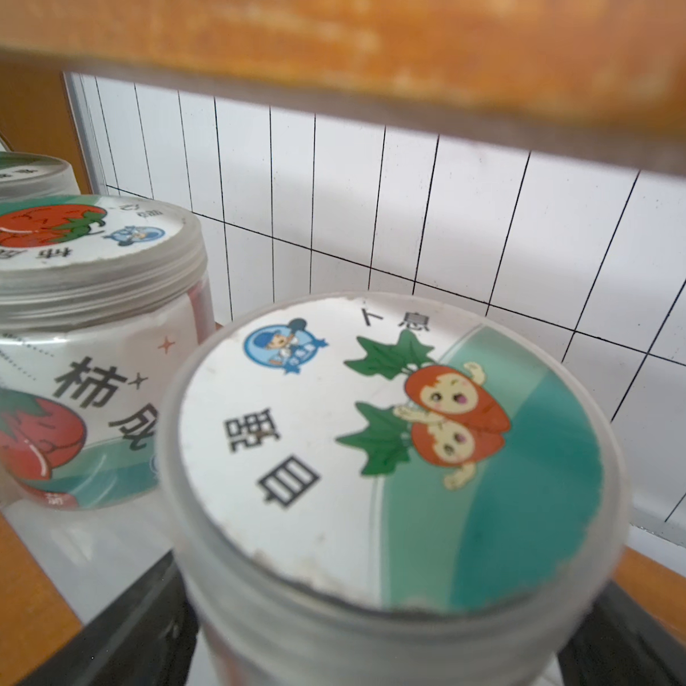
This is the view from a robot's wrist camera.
how do i move the hand so it points straight at the seed container at [389, 453], left/right and up/down
1) 0.1 in right and 1.8 in up 2) 0.1 in right and 1.8 in down
1
